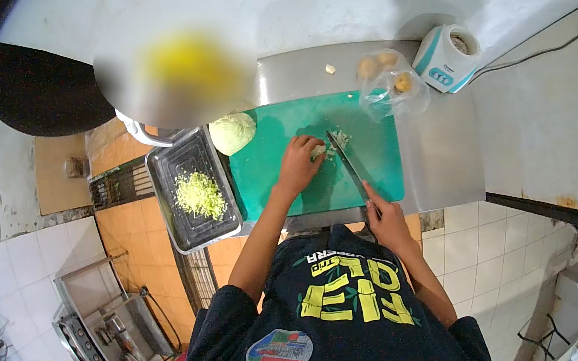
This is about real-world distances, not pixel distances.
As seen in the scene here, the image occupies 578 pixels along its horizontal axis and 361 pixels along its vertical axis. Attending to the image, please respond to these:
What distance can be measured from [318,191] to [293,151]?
13.7 centimetres

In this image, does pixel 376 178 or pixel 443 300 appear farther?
pixel 376 178

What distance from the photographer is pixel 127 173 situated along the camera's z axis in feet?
5.557

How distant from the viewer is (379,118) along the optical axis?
0.501m

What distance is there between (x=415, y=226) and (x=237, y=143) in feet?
3.915

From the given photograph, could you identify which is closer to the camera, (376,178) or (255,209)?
(376,178)

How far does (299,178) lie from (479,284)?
1755mm

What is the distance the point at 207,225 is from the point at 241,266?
0.287 metres

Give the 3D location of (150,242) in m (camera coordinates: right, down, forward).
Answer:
(-1.154, 0.480, 1.595)

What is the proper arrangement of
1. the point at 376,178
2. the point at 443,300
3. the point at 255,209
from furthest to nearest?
the point at 255,209 > the point at 376,178 > the point at 443,300

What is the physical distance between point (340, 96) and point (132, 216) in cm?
189.5

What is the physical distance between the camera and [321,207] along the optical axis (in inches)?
22.98

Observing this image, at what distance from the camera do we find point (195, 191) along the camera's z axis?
64.4cm

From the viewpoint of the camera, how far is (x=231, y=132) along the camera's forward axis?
535 millimetres

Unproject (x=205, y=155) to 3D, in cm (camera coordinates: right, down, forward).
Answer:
(-24.6, -7.5, 64.0)

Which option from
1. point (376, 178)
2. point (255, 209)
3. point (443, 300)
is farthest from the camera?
point (255, 209)

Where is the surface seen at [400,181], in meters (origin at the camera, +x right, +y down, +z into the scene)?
(0.282, 0.000, 0.536)

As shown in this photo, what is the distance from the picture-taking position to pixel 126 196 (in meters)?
1.759

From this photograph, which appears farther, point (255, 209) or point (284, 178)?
point (255, 209)

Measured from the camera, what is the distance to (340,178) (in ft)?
1.867

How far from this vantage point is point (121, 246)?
167.6 cm

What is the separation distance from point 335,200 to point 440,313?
0.370 metres

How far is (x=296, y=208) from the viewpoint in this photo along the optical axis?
1.957 feet
